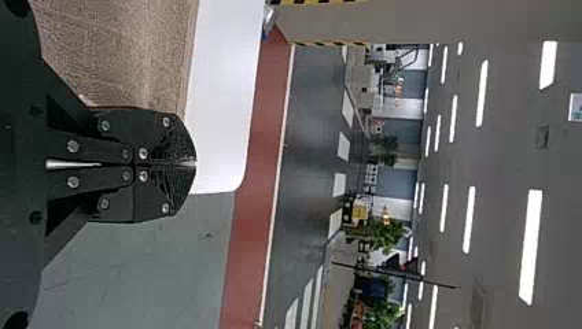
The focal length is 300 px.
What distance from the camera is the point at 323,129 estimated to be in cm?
502.8

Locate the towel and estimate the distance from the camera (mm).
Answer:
[129,47], 275 mm

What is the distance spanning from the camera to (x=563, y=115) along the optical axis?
9.676ft

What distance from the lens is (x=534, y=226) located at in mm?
3223

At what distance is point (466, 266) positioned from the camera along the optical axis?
18.013ft

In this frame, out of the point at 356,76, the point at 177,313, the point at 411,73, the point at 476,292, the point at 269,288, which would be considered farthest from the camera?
the point at 411,73

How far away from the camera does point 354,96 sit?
7.919m

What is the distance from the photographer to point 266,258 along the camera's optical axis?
3.122 metres

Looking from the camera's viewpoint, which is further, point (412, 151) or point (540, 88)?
point (412, 151)

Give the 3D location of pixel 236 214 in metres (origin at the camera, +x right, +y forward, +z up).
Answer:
(-0.465, 2.364, -0.407)

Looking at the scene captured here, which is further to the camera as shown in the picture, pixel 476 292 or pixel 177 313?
pixel 476 292

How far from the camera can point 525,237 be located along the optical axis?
3381 millimetres

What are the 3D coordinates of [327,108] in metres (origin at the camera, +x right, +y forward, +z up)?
(0.553, 5.177, 0.944)

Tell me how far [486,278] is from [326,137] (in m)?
3.301

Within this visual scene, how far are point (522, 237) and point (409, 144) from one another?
10.899 metres

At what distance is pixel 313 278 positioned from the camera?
17.830 feet

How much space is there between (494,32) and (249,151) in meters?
2.125

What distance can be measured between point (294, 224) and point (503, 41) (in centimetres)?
288.9
